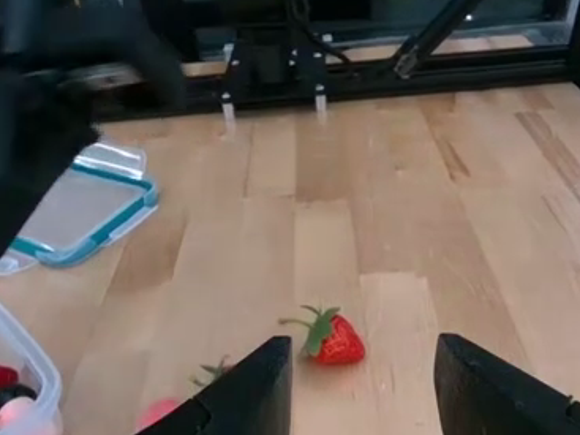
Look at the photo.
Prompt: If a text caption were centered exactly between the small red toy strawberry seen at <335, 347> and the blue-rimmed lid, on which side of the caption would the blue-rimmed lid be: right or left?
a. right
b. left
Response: b. left

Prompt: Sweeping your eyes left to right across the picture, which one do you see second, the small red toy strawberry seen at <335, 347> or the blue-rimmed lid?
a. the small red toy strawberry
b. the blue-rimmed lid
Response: a. the small red toy strawberry

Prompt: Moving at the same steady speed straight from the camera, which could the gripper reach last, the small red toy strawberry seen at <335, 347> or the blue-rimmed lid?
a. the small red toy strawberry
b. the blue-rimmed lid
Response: b. the blue-rimmed lid

